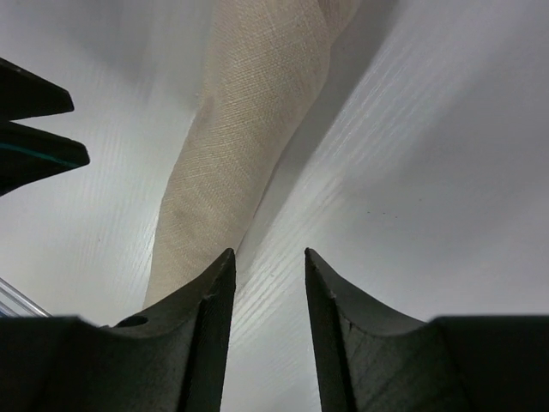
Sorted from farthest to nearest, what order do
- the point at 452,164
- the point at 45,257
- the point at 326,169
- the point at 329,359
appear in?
the point at 45,257, the point at 326,169, the point at 452,164, the point at 329,359

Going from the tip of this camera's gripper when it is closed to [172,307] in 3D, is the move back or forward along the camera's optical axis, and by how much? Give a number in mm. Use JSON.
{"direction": "back", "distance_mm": 64}

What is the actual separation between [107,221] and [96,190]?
0.085ft

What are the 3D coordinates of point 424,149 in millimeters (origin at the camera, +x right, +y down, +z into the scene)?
(68, -26, 151)

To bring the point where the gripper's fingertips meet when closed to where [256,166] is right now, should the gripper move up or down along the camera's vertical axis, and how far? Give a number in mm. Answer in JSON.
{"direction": "up", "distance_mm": 38}

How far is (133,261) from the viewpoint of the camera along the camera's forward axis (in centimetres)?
26.5

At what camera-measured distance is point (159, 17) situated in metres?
0.164

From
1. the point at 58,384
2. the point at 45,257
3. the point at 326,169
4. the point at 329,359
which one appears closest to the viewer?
the point at 58,384

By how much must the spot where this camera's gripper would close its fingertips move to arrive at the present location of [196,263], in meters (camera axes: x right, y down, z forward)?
(-0.039, 0.010, 0.031)

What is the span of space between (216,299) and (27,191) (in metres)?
0.254

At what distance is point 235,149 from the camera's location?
0.452 ft

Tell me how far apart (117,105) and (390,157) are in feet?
0.519

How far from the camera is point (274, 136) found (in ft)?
0.457

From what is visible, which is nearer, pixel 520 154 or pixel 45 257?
pixel 520 154

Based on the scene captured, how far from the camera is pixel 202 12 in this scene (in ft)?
0.511

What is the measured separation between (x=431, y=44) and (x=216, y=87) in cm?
8.6

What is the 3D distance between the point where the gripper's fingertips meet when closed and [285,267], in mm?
67

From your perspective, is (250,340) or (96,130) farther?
(250,340)

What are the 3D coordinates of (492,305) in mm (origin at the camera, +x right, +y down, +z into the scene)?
(117, 52, 176)

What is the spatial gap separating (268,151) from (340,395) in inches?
3.85

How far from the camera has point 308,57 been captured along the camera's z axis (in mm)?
119

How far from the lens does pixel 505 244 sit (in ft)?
0.521

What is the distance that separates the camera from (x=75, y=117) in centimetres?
21.4

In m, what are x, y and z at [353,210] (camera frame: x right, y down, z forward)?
(0.043, 0.002, 0.178)

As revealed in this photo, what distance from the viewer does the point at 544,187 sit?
14.2cm

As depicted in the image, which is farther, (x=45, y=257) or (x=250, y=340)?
(x=45, y=257)

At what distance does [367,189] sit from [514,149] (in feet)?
0.207
